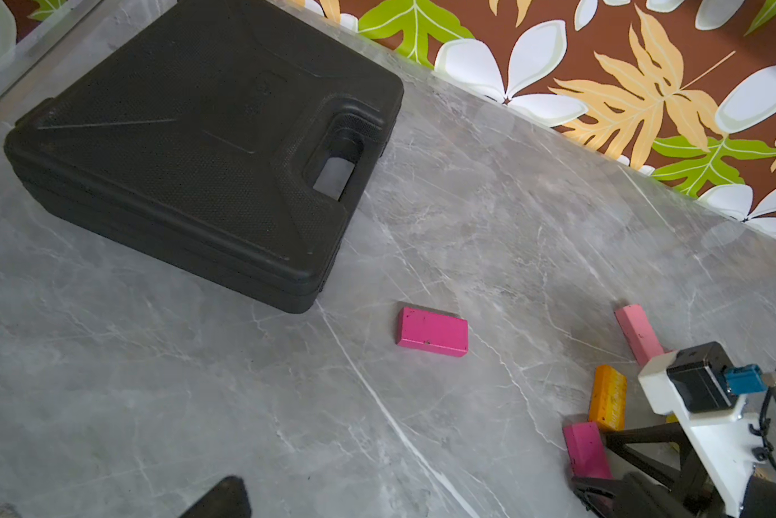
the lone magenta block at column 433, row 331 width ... 34 millimeters
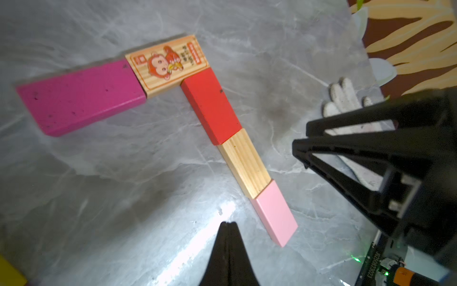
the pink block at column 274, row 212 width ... 32 millimeters
